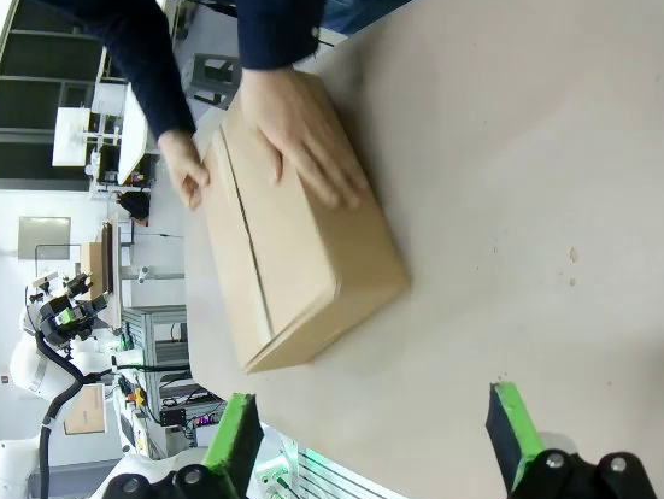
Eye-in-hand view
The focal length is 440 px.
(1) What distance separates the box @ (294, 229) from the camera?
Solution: approximately 0.468m
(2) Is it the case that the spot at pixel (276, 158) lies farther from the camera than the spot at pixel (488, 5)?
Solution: yep
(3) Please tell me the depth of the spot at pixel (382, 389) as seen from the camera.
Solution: approximately 0.505m
